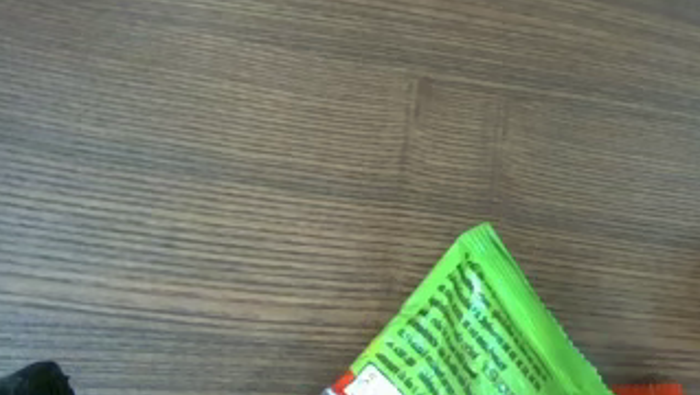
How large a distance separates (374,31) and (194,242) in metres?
0.100

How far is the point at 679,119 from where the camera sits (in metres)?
0.289

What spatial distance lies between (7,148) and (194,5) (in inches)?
3.00

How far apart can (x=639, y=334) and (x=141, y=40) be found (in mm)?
215

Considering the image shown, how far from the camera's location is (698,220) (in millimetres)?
285

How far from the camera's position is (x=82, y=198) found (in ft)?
0.787

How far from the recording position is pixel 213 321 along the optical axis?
0.243 metres

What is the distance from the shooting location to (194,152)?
249mm

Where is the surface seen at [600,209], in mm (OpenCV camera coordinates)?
(100, 5, 276)

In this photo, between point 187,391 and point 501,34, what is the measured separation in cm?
17.4

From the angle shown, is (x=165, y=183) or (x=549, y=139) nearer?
(x=165, y=183)

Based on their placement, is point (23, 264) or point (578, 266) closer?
point (23, 264)

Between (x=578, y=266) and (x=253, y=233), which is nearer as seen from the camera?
(x=253, y=233)

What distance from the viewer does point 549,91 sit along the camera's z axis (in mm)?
279

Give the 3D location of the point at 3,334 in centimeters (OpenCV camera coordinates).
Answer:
(-10.3, 4.1, 23.1)

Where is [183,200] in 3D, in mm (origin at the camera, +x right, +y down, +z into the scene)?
(-54, 1, 246)

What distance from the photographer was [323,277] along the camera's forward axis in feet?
0.825

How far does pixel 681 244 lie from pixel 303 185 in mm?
156

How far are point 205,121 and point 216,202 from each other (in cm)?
2.8

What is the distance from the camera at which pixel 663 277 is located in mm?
277

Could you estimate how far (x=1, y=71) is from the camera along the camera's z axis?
0.789 feet
